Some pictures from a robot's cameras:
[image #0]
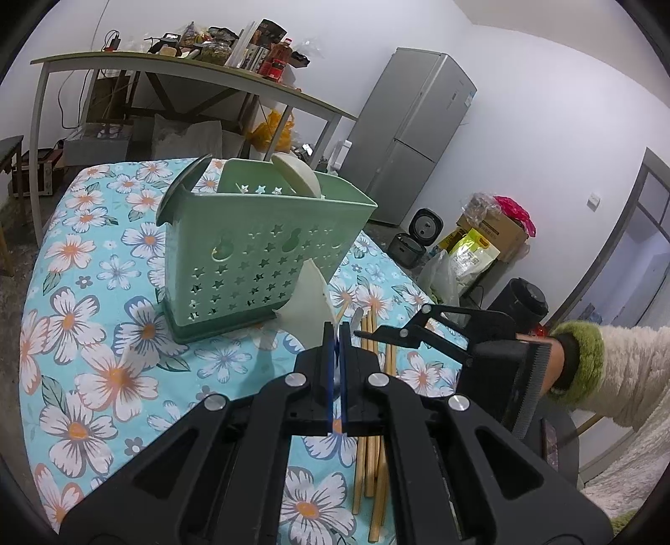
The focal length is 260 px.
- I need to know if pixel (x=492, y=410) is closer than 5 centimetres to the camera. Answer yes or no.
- No
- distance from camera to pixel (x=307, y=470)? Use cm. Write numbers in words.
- Fifteen centimetres
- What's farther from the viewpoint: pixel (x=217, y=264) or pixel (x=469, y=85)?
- Pixel (x=469, y=85)
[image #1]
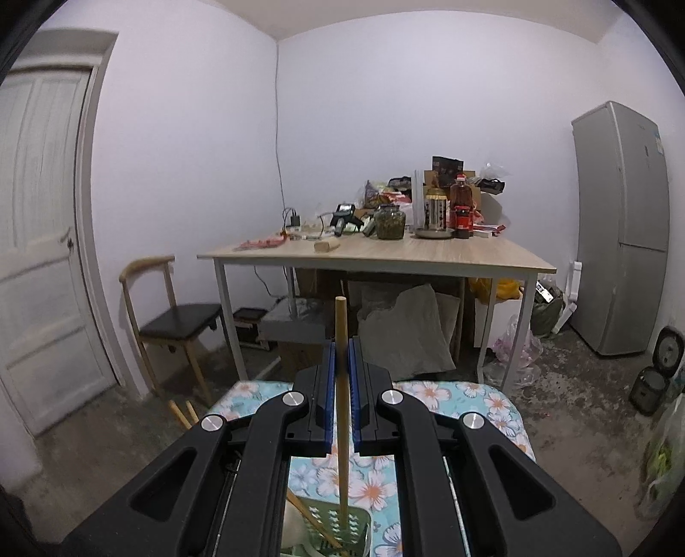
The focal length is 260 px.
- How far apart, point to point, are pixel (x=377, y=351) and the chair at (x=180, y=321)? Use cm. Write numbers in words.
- Ninety-six centimetres
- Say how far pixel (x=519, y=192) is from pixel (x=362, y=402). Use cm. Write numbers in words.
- Two hundred twelve centimetres
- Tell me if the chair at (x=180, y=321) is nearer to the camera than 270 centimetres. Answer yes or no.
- Yes
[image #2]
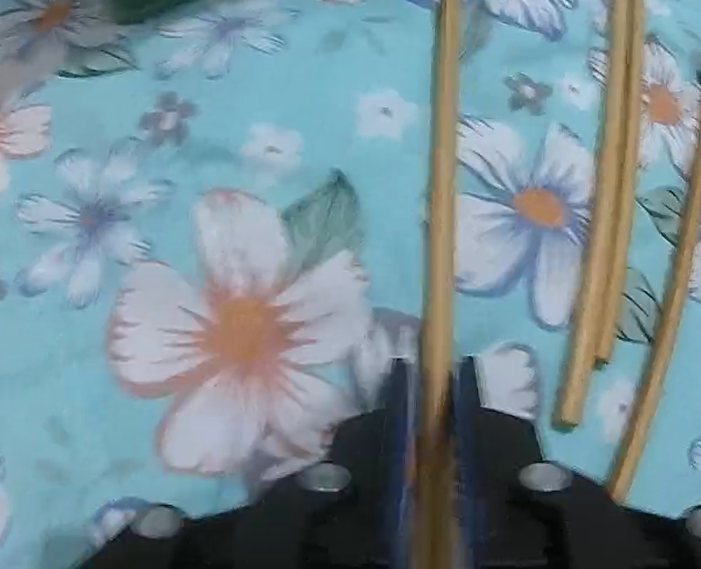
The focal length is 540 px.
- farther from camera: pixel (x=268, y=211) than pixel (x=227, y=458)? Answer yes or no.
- Yes
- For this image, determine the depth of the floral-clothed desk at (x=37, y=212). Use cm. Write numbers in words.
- Fourteen centimetres
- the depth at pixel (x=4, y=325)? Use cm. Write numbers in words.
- Twelve centimetres
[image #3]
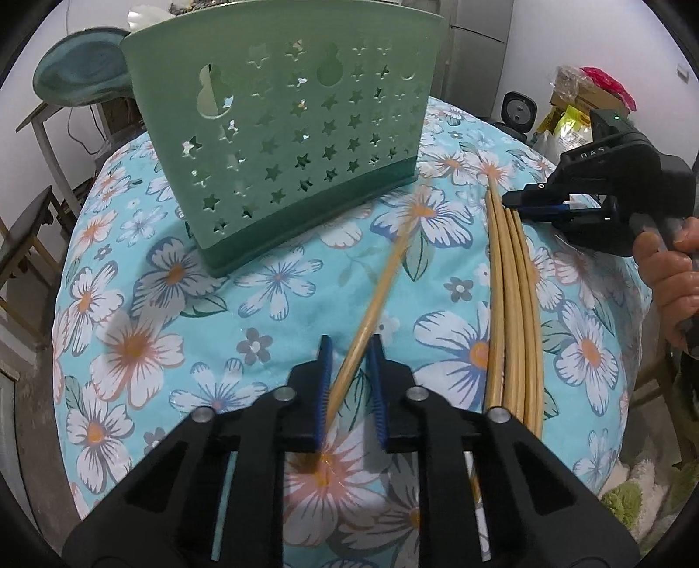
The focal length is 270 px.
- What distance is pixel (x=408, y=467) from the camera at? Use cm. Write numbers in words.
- Nine centimetres
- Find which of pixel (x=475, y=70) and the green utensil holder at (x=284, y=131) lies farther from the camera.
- Pixel (x=475, y=70)
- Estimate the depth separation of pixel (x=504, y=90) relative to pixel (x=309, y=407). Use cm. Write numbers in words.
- One hundred fifty centimetres
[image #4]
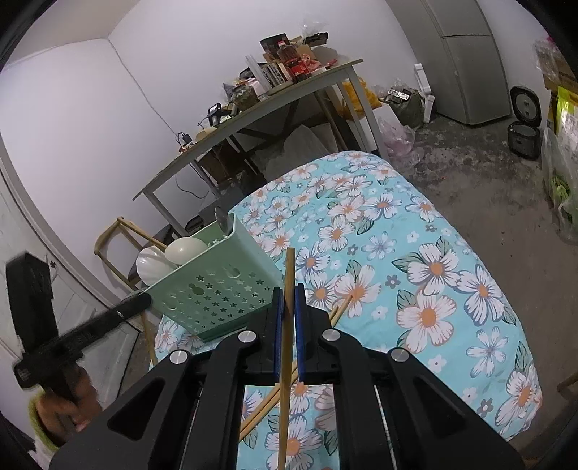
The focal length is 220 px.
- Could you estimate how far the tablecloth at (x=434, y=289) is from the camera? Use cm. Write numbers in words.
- Twenty centimetres
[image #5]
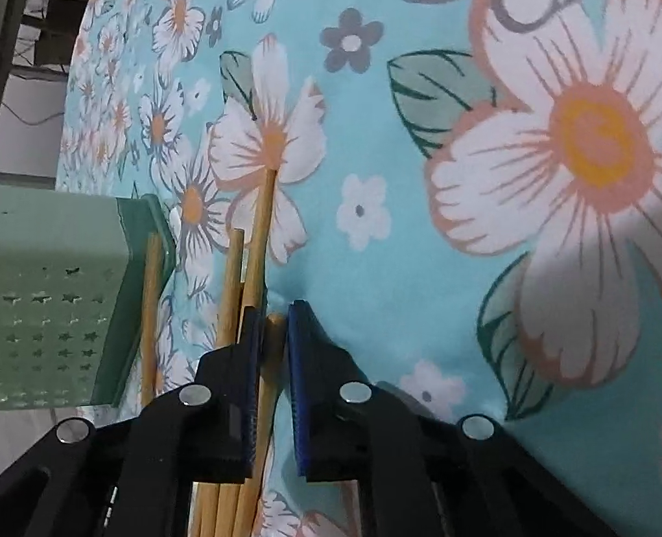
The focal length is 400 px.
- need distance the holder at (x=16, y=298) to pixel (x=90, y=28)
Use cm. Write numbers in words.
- Thirty-five centimetres
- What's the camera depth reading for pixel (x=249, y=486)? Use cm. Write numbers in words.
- Thirteen centimetres
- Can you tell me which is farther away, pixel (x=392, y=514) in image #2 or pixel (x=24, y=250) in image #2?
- Pixel (x=24, y=250) in image #2
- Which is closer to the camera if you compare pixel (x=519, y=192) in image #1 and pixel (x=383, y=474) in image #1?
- Pixel (x=383, y=474) in image #1
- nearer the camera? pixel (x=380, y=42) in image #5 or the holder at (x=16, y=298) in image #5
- Pixel (x=380, y=42) in image #5
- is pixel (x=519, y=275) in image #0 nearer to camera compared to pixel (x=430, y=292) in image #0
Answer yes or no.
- No
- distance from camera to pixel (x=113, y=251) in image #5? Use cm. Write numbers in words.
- Seventeen centimetres
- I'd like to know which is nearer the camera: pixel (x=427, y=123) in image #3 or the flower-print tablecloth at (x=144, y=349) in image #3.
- The flower-print tablecloth at (x=144, y=349) in image #3
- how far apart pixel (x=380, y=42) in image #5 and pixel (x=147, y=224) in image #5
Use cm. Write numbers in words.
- Sixteen centimetres
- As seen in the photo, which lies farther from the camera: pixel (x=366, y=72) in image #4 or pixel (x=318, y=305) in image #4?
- Pixel (x=366, y=72) in image #4
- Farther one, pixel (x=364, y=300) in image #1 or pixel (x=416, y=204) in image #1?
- Pixel (x=364, y=300) in image #1
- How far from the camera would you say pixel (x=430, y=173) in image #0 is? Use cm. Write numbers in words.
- Two hundred twenty-seven centimetres
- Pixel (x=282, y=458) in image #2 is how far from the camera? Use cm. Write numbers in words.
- Twelve centimetres
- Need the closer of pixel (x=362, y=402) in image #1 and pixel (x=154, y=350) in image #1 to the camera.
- Pixel (x=362, y=402) in image #1
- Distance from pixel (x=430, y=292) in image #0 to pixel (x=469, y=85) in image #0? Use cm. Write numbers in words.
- One hundred eighty-nine centimetres
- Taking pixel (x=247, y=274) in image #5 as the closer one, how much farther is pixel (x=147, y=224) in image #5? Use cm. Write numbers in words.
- Seven centimetres
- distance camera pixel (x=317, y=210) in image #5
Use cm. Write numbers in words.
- Ten centimetres
